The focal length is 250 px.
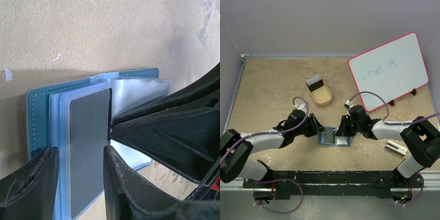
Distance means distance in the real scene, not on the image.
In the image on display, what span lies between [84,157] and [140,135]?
0.160 ft

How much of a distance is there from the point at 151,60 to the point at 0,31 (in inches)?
6.17

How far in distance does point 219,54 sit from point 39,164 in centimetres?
36.1

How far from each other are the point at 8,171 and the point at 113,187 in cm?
9.3

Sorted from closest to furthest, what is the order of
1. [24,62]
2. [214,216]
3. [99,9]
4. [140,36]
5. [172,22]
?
[214,216] < [24,62] < [99,9] < [140,36] < [172,22]

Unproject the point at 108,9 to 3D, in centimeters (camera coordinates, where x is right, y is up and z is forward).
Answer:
(-0.1, 7.8, 19.6)

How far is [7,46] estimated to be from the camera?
14.1cm

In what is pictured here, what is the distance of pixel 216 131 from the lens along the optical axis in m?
0.189

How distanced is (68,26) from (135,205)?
0.137 metres

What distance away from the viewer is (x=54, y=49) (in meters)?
0.165

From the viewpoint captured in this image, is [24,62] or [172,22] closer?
[24,62]

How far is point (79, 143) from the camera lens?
0.576 feet

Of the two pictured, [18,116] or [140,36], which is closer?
[18,116]

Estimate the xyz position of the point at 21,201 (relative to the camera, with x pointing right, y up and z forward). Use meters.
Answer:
(-0.025, -0.026, 0.070)

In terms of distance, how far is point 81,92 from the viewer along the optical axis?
16.9 centimetres

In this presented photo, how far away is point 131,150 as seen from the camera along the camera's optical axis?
233 millimetres

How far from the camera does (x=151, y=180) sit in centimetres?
30.9

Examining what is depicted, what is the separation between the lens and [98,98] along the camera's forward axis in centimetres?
18.5

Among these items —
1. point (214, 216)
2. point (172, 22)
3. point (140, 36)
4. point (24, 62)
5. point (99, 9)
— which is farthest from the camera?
point (172, 22)

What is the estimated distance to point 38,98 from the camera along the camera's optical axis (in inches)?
5.86

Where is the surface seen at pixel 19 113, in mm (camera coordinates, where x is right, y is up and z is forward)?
(-57, -2, 155)

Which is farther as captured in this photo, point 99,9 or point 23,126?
point 99,9
